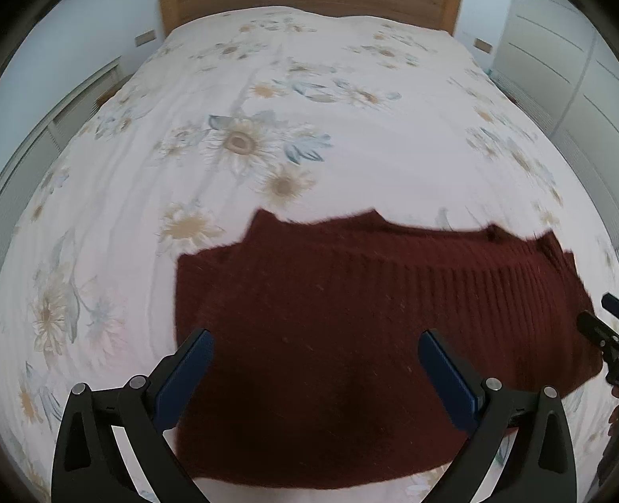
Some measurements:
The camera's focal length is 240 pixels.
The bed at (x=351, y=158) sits 30 centimetres from the camera.
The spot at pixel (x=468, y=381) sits 6 centimetres from the camera.
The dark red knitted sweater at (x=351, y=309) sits 18 centimetres from the camera.
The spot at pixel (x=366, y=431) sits 13 centimetres from the camera.
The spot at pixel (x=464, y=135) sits 37 centimetres from the camera.
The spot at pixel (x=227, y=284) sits 19 centimetres from the camera.
